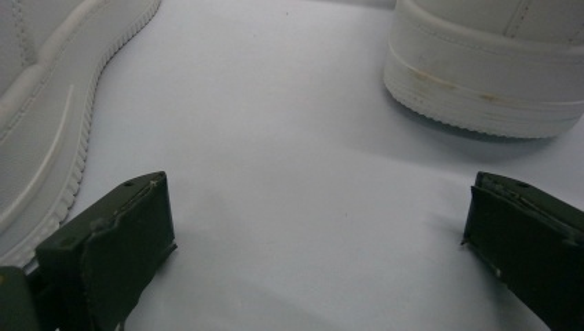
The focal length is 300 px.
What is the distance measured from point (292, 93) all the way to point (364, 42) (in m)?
0.063

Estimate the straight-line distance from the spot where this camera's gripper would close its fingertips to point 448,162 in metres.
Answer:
0.055

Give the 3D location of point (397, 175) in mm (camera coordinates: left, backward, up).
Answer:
(-41, -115, -4)

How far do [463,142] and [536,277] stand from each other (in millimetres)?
72

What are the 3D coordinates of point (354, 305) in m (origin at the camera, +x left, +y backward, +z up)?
(-0.018, -0.086, -0.040)

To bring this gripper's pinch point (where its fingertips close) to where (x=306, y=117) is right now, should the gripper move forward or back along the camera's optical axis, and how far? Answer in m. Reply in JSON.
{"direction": "forward", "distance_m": 0.022}

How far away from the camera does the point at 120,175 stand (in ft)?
0.376

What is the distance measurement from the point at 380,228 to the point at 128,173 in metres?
0.096

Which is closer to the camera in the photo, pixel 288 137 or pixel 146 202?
pixel 146 202

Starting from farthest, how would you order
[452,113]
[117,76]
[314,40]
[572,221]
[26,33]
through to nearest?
[314,40] > [117,76] > [452,113] > [26,33] > [572,221]

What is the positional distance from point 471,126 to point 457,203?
0.032 metres

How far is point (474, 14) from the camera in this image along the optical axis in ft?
0.319

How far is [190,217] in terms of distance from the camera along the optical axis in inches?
4.09

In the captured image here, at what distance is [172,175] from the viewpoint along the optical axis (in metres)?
0.115

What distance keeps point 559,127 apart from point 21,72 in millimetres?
187

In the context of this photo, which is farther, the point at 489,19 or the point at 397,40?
the point at 397,40

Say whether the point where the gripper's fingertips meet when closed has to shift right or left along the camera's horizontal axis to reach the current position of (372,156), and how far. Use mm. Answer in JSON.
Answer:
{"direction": "right", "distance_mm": 24}

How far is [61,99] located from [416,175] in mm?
135

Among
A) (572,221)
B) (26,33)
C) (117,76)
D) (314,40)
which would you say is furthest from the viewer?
(314,40)

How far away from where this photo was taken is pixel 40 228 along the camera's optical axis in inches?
3.57

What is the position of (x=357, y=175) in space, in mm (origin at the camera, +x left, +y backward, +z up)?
(-25, -115, -4)

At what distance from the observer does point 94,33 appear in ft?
0.468

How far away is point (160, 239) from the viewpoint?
0.077 metres

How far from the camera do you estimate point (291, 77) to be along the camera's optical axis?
6.05 inches

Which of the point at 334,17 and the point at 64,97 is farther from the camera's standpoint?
the point at 334,17

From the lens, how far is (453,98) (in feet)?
0.374

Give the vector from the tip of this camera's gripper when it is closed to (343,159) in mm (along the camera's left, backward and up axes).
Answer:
(-12, -8, 9)
